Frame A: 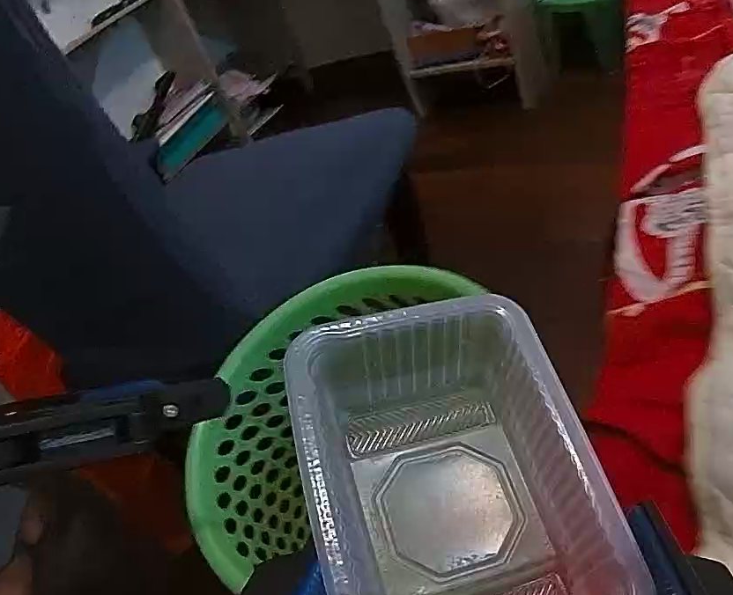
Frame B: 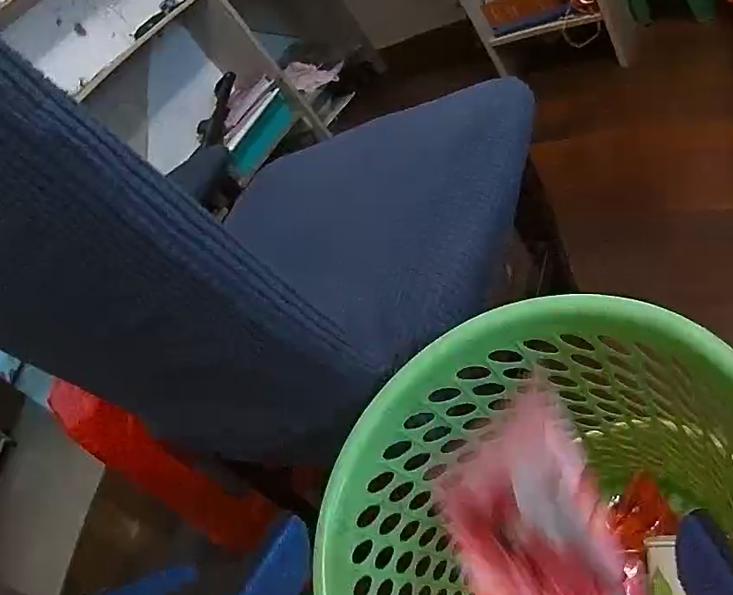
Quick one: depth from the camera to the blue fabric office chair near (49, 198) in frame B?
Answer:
20.6 centimeters
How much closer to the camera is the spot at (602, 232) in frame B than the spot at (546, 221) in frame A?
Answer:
17.6 centimeters
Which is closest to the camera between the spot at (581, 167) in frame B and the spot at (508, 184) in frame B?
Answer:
the spot at (508, 184) in frame B
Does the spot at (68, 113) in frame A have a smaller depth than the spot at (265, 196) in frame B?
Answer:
yes
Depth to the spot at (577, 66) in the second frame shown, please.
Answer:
136.8 centimeters
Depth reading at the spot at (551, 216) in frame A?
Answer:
113.0 centimeters
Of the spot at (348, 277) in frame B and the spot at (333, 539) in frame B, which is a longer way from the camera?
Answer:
the spot at (348, 277) in frame B
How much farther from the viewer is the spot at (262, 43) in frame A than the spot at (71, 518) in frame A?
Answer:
104.3 centimeters
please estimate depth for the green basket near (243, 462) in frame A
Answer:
43.6 centimeters
